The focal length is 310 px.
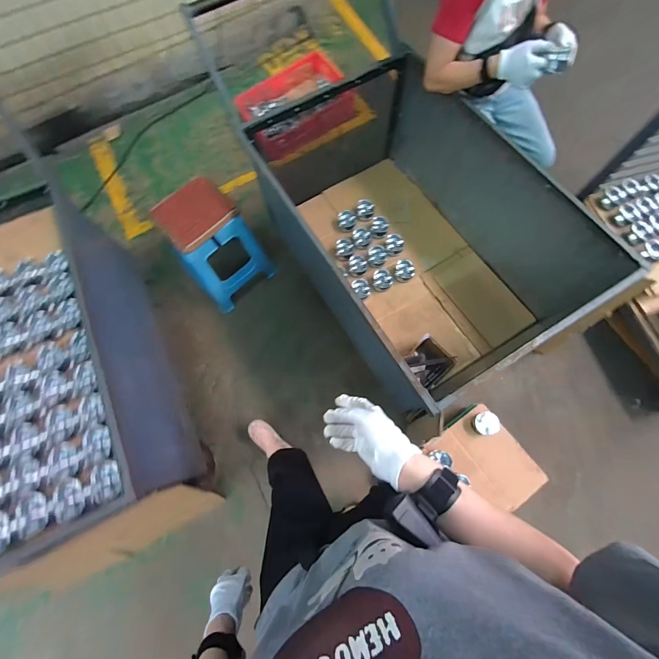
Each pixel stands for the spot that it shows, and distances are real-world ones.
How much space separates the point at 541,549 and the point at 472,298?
4.070ft

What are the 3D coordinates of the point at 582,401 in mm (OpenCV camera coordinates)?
(1114, 315, 1361)

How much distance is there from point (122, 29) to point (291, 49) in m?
0.957

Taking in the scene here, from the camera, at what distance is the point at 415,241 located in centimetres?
154.8

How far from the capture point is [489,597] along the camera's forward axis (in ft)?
0.700

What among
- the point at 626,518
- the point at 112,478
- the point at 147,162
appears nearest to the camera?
the point at 112,478

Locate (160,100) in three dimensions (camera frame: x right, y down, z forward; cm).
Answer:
(-110.4, -149.6, 202.1)

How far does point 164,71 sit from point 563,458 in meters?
3.018

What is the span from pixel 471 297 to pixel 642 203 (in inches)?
29.58

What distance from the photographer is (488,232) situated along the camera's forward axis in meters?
1.271

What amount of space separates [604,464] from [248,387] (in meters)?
1.551

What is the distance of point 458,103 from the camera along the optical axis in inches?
43.03

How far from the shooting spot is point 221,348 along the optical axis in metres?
1.514

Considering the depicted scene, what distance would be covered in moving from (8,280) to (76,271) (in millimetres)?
254

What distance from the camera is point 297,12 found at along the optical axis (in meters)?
1.880

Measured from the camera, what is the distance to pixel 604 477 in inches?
48.97

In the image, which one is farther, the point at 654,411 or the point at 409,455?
the point at 654,411

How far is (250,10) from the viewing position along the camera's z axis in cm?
187.1

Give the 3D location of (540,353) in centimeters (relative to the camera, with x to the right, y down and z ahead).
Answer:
(94.1, 10.9, 137.8)

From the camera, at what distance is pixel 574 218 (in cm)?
95.2

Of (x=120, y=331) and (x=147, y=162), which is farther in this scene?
(x=147, y=162)

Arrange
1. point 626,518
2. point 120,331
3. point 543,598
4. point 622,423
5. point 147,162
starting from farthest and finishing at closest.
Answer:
point 147,162, point 622,423, point 626,518, point 120,331, point 543,598

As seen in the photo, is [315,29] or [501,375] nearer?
[501,375]
